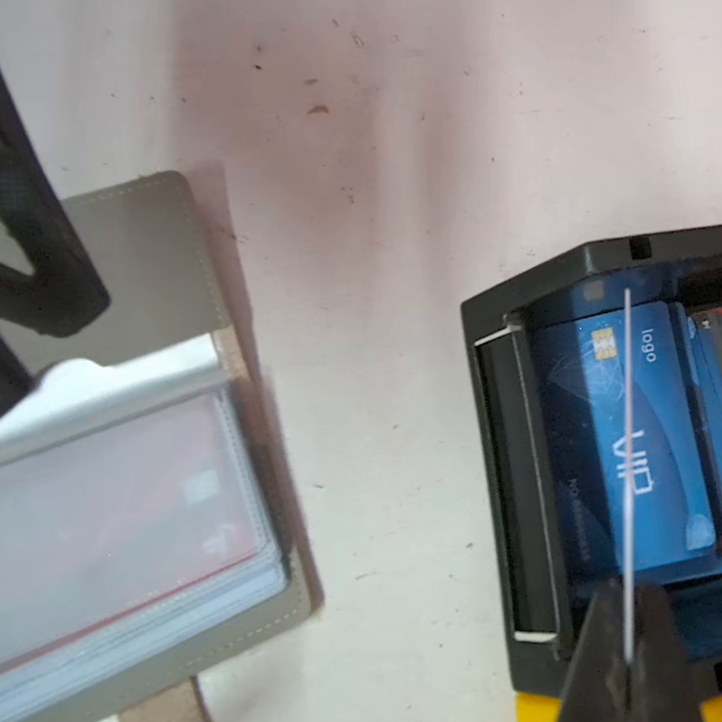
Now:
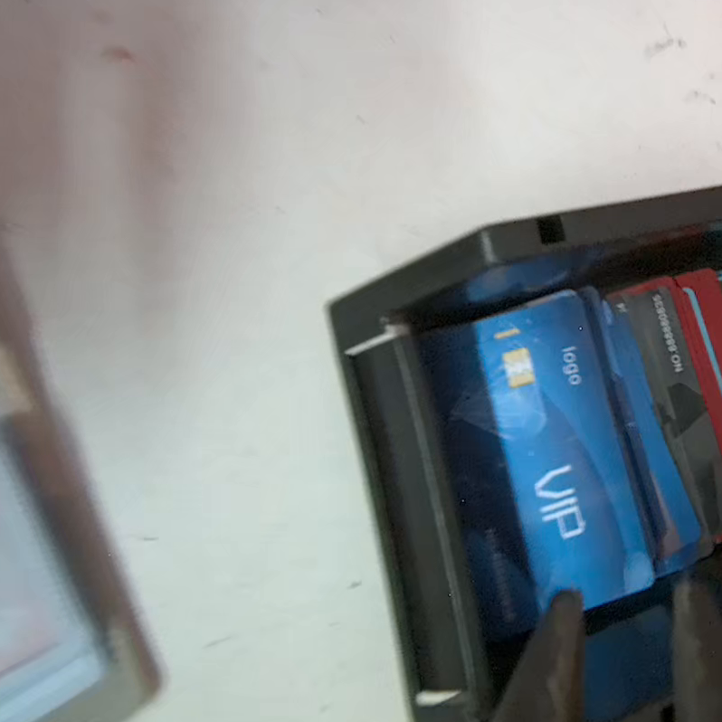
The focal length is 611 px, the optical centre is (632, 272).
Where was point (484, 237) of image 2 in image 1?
[585, 251]
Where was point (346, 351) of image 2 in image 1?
[473, 342]
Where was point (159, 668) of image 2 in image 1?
[321, 590]
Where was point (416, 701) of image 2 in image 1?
[513, 638]
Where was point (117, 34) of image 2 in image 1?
[320, 93]
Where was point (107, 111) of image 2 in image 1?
[310, 152]
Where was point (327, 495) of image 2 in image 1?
[453, 466]
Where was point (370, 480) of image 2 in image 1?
[488, 453]
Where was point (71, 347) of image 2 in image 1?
[276, 331]
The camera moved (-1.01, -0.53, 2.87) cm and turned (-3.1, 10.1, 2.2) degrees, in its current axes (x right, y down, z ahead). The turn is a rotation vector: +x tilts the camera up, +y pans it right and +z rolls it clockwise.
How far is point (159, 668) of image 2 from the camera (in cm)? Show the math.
Same point in image 1: (321, 590)
Lens distortion: small, but non-square pixels can throw off triangulation
Depth ≈ 17.1 cm
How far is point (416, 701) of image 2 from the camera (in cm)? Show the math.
Same point in image 1: (513, 638)
Lens distortion: small, but non-square pixels can throw off triangulation
Depth ≈ 16.2 cm
